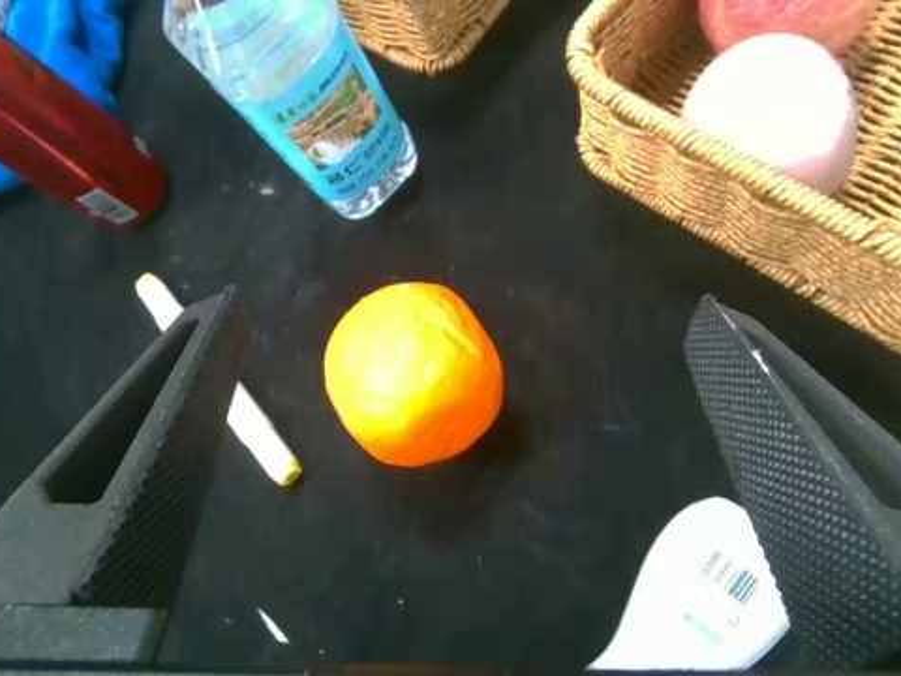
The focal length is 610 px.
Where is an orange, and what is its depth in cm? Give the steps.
Location: (413, 372)
Edges: (368, 296), (459, 456)
Size in pixels = √((459 - 368)² + (456 - 296)²) = 184 px
Actual size ≈ 7.4 cm
Depth = focal length · actual size / size in pixels = 610 · 7.4 / 184 = 24.5 cm
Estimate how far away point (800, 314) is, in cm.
25.3
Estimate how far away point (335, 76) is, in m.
0.243
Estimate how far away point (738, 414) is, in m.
0.101
